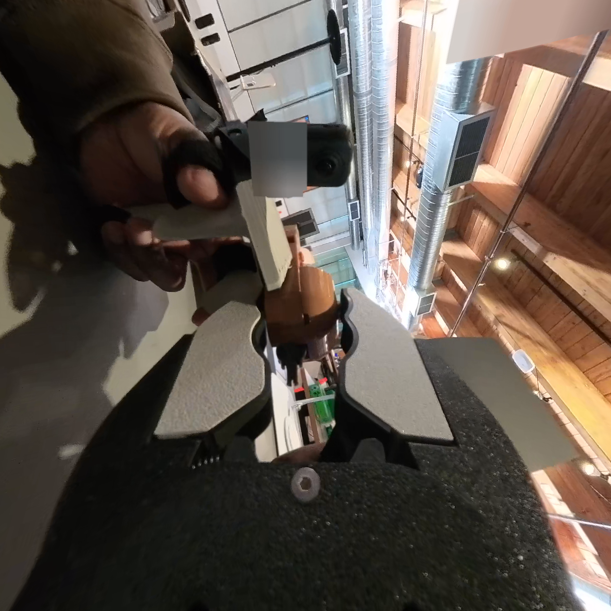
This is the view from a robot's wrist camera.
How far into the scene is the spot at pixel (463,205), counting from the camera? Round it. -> 13ft
